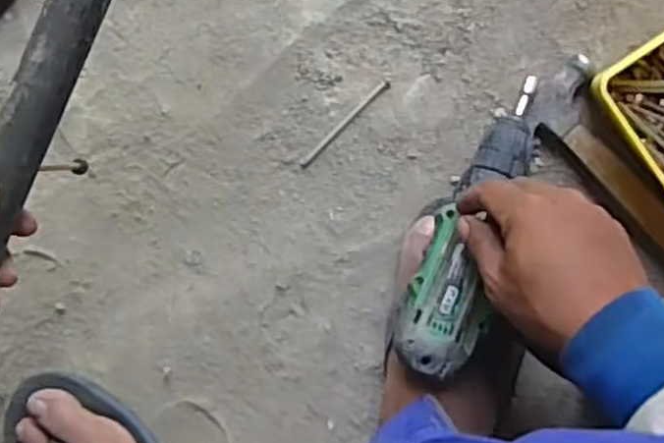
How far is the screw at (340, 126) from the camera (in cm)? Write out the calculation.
Opposite edges: (299, 168), (389, 81)
True size ≈ 10.3 cm
Size in the image = √((389 − 299)² + (168 − 81)²) = 125 px
Focal length ≈ 780 px
Distance from the camera = focal length × true size / size in the image = 780 × 10.3 / 125 = 64.3 cm
